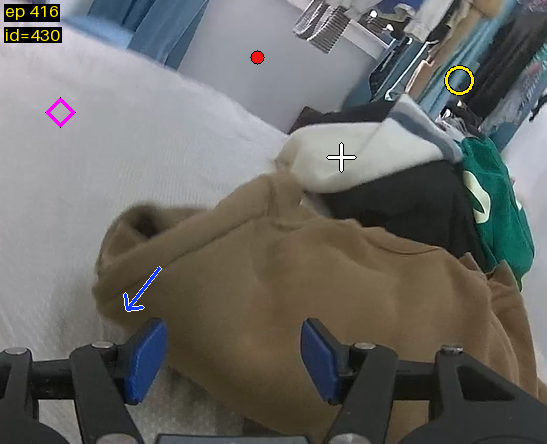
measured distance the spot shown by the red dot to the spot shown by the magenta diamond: 83.7 inches
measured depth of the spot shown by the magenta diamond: 17.2 inches
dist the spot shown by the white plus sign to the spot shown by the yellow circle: 57.0 inches
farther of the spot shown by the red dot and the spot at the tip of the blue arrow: the spot shown by the red dot
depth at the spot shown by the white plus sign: 23.5 inches
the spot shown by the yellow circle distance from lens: 65.5 inches
